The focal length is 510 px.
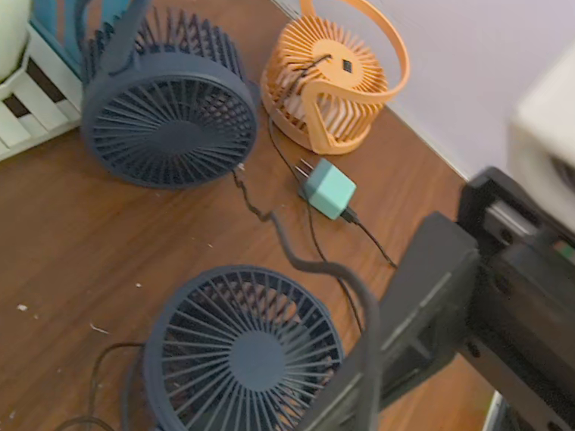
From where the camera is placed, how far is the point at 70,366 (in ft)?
1.230

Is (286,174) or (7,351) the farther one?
(286,174)

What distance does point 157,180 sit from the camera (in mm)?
454

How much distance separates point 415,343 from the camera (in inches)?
6.54

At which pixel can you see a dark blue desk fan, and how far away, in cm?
[249, 366], 31.4 cm

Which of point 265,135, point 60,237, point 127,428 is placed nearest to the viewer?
point 127,428

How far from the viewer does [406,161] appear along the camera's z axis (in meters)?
0.632

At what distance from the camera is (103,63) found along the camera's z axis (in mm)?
370

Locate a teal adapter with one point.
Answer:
(329, 190)

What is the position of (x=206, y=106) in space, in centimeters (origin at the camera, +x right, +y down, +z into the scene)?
(-5.7, -7.3, 39.2)

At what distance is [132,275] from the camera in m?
0.420

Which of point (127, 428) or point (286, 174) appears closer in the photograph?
point (127, 428)

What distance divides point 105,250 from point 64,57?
0.535ft

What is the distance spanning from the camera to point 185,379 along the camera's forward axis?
30.0cm

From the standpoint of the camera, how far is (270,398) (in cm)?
30.9

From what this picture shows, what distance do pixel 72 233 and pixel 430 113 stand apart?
0.446 metres

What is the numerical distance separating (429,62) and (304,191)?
24.1cm

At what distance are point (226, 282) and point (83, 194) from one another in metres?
0.169

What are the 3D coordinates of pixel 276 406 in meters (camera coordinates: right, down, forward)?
(-0.005, 0.110, 0.308)
